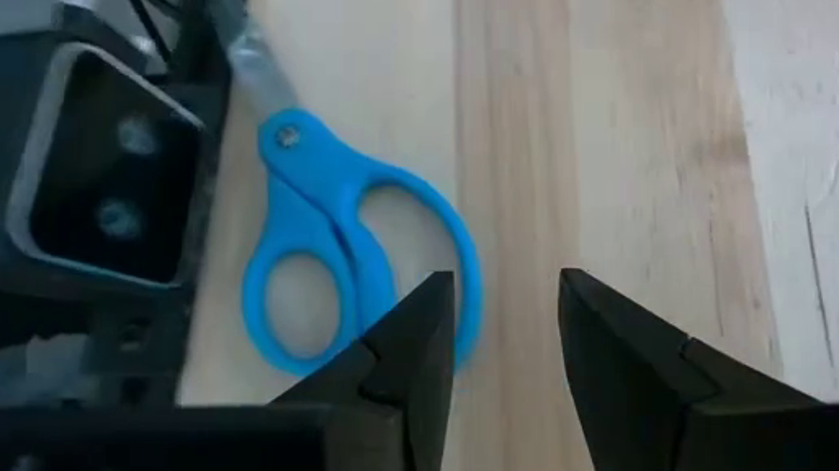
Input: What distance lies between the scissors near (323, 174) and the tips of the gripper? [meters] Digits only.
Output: 0.06
